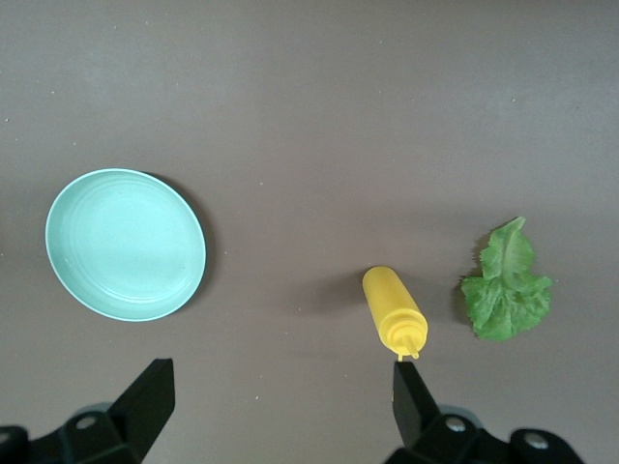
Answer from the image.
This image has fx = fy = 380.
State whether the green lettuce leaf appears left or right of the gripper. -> right
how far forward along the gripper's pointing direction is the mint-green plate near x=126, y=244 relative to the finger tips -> around 32.3 centimeters
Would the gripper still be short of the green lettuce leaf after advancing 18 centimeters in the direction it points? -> yes
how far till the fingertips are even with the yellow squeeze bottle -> around 19.8 centimeters
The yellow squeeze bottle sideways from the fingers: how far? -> 9.2 centimeters right
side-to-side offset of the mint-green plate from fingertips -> 22.6 centimeters left
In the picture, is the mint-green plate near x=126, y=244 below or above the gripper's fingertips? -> above
